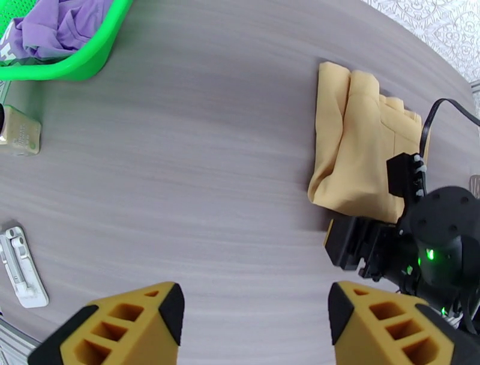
In its own frame, the gripper should go toward the tan garment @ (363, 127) by 0.156 metres right and 0.003 metres up.
The approach depth from the fingertips to the tan garment is about 0.247 metres.
